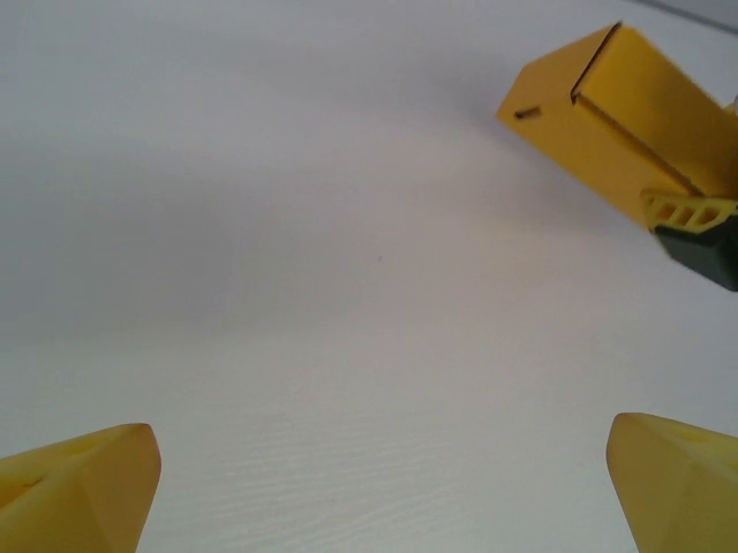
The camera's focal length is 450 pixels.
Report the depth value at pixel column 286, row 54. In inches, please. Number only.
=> 12.9
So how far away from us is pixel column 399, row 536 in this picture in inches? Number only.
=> 10.0
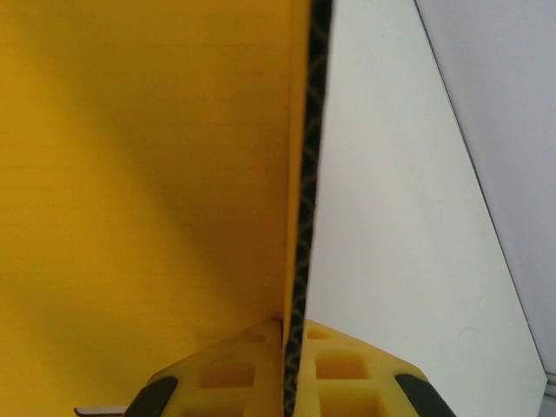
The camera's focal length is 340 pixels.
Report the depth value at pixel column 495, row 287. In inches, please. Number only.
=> 17.5
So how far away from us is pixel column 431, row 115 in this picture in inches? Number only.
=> 14.7
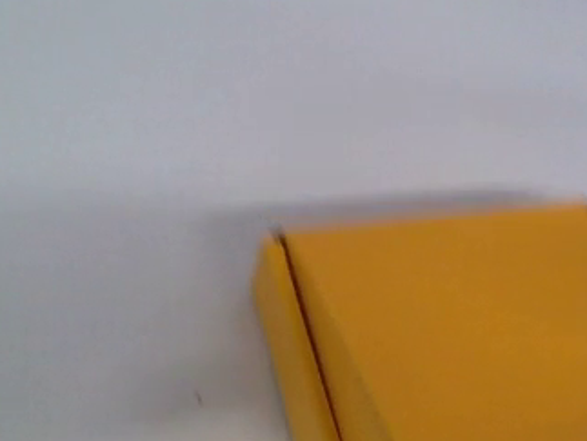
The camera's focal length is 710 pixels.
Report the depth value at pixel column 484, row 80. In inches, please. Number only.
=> 15.4
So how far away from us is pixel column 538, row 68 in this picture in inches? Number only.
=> 16.1
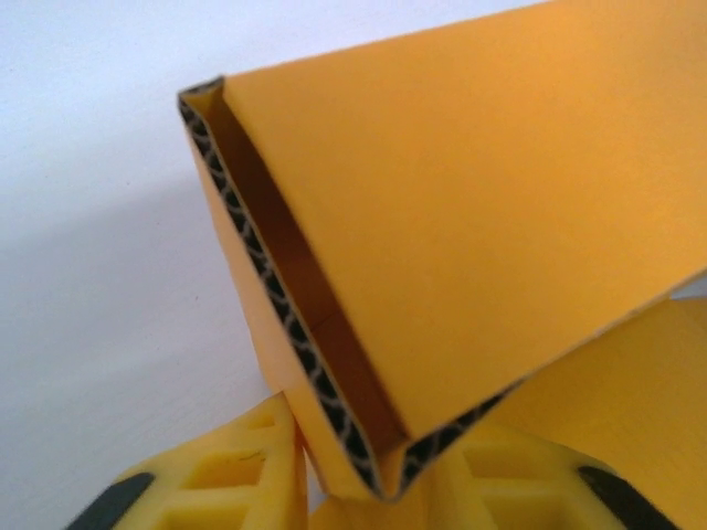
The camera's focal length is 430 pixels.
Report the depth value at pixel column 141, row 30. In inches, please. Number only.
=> 7.8
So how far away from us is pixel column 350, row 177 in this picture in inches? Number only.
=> 2.4
